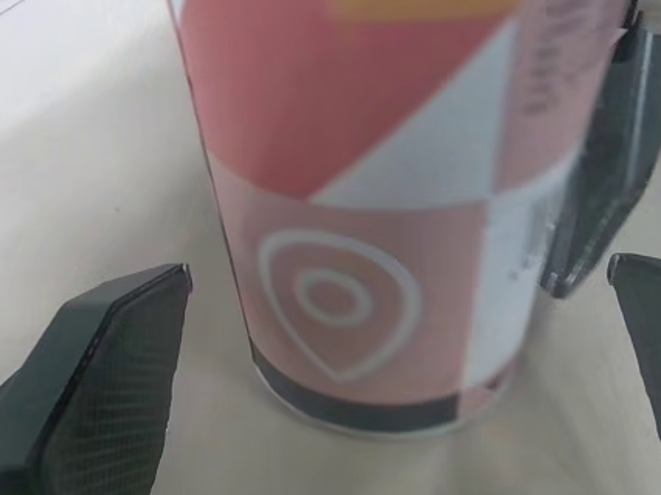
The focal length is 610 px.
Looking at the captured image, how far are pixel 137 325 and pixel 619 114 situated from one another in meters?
0.098

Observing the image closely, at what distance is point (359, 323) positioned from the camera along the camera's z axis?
8.9 cm

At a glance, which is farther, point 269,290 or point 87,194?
point 87,194

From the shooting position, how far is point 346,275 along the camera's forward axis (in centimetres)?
8.2

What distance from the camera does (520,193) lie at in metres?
0.076

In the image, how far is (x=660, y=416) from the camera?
86 mm

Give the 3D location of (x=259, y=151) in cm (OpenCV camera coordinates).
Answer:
(-0.8, -1.1, 7.3)

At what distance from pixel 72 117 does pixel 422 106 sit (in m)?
0.179

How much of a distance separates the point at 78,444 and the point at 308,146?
0.131 ft

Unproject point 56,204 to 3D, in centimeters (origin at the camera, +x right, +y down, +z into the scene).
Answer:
(-7.7, -1.2, 17.4)

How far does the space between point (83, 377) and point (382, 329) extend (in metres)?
0.042

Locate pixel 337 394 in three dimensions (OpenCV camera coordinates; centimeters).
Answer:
(0.1, 2.5, 10.4)

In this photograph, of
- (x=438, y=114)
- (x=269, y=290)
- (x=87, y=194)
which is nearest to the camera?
(x=438, y=114)

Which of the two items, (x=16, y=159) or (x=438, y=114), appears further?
(x=16, y=159)

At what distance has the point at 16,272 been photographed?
0.154 metres

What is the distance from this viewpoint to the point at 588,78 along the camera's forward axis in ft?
0.233

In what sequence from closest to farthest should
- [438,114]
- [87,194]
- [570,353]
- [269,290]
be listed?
1. [438,114]
2. [269,290]
3. [570,353]
4. [87,194]

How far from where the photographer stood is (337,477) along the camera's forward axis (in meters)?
0.108

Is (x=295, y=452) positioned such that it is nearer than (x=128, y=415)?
No

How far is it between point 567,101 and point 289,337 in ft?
0.177

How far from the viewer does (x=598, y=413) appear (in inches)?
4.40

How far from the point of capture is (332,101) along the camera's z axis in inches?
2.53

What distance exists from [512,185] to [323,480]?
0.064 metres
